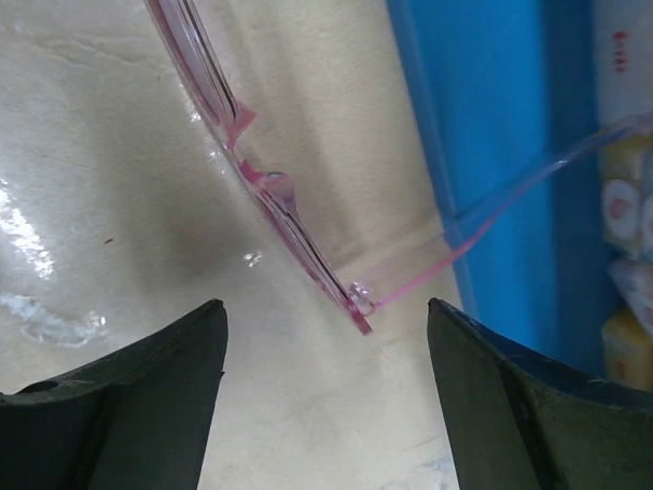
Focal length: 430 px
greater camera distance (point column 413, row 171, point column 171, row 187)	Point column 413, row 171
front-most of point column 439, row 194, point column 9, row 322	Point column 9, row 322
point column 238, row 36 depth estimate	14 cm
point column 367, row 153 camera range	17 cm
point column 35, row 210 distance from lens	13 cm
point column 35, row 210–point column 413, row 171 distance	14 cm
